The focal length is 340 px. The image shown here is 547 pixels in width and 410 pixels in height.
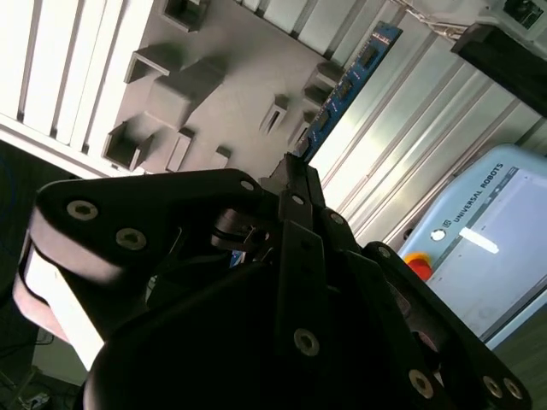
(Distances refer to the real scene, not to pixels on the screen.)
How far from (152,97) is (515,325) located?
576mm

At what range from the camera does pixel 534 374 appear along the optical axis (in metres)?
1.95

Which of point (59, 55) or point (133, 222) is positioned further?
point (59, 55)

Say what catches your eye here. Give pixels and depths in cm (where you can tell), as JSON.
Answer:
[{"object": "ram", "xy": [349, 83], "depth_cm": 16.0}, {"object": "plate", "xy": [213, 94]}]

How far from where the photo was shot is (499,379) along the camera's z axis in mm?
87

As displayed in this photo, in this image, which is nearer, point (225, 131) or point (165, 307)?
point (165, 307)

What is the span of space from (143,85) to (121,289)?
342 mm

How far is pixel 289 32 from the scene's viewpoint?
33.4cm

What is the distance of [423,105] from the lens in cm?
36.2

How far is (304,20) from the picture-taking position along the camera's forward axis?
329mm

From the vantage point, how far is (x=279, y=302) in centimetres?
7.3

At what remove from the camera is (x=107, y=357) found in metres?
0.06

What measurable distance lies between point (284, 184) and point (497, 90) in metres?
0.33

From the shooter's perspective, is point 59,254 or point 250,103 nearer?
point 59,254

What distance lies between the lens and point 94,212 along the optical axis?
0.08 meters

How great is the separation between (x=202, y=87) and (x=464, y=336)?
0.25 meters

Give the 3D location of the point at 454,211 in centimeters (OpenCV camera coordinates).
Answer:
(20.7, 1.0, 38.3)

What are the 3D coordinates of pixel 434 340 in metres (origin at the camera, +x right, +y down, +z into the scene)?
(0.049, 0.042, 0.101)
